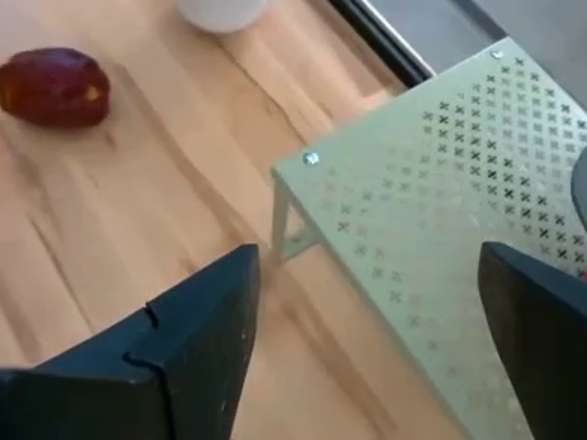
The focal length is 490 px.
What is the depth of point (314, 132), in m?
0.465
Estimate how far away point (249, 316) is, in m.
0.097
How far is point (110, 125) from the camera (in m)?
0.432
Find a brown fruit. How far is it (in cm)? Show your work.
Location: (53, 84)
Edge pixels: (51, 48), (51, 126)
Apparent span = 126 - 48 = 78 px
Real span ≈ 6.2 cm
Depth = focal length · real span / apparent span = 490 · 6.2 / 78 = 38.9 cm
